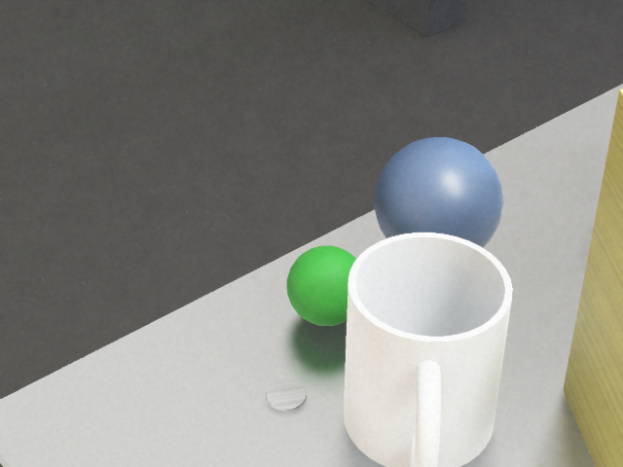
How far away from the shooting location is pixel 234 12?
2.526 meters

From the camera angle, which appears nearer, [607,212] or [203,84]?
[607,212]

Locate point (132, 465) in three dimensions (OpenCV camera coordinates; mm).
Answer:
(-80, 104, 589)

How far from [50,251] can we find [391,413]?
1473 millimetres

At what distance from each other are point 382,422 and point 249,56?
6.162 feet

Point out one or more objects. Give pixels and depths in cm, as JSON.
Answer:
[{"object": "mug", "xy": [424, 367], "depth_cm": 53.8}]

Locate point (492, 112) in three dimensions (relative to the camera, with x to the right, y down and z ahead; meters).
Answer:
(0.311, -0.209, 2.272)

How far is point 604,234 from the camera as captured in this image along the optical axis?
55.1 cm

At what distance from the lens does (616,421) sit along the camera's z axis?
0.559m

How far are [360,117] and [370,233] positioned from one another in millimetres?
1554

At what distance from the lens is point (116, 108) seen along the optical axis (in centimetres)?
227.0

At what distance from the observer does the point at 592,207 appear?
73.6 centimetres

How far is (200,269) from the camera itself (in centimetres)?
194.7

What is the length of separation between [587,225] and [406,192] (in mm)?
125

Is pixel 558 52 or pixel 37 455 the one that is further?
pixel 558 52

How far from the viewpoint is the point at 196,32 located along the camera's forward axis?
2.467 meters

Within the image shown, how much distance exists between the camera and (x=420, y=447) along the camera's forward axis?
20.69 inches

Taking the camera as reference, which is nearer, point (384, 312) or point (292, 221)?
point (384, 312)
